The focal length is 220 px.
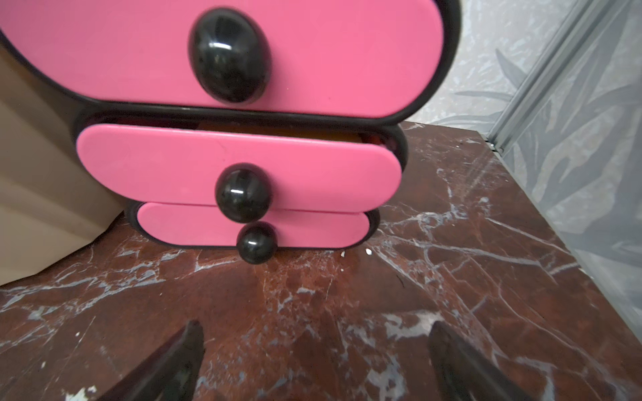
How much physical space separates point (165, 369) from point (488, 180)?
0.384 m

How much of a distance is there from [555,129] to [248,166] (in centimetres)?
47.5

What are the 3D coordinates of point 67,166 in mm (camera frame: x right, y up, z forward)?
(-172, 23, 157)

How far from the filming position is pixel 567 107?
0.335 metres

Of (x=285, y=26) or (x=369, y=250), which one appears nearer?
(x=285, y=26)

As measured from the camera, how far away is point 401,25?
0.091 meters

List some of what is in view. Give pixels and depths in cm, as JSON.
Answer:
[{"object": "orange-brown strip", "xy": [278, 130], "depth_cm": 11.7}]

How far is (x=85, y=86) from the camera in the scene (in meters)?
0.101

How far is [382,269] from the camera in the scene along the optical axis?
206 millimetres

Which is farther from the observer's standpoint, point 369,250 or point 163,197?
point 369,250

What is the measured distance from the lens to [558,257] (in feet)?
0.770

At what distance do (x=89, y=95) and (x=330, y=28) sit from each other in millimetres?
113

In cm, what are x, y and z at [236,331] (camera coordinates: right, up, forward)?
(-5.5, -8.7, 16.2)

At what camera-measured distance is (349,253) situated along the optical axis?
0.214 m

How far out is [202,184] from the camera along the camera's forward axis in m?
0.135

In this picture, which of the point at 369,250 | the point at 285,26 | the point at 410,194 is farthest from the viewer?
the point at 410,194

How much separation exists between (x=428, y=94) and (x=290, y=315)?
0.162 meters

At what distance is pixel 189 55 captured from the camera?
8.2 centimetres
